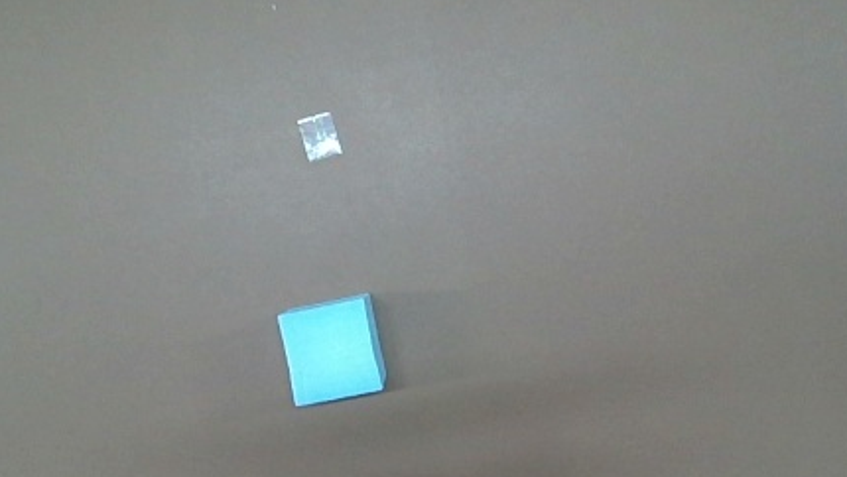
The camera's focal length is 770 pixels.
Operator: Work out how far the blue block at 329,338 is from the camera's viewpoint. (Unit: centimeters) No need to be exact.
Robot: Around 51 cm.
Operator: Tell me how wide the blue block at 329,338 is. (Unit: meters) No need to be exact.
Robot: About 0.06 m across.
